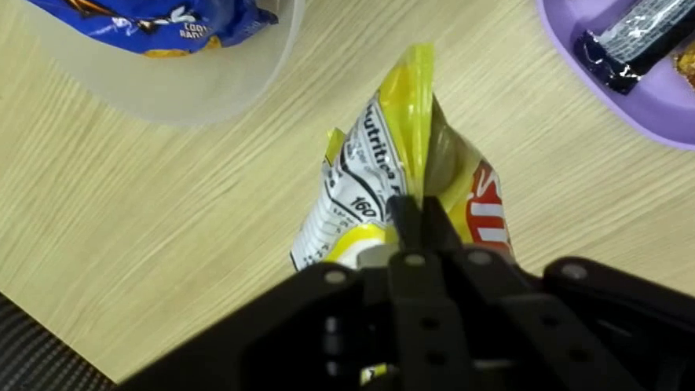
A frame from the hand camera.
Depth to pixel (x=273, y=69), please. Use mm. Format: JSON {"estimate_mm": 369}
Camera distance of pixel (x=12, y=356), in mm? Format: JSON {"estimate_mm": 988}
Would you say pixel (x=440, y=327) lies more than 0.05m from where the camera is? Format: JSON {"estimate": true}
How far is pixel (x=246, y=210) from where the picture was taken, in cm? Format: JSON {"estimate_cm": 52.8}
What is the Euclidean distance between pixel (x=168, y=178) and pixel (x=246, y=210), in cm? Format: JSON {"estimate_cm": 8.2}
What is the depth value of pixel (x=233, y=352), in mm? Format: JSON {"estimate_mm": 98}
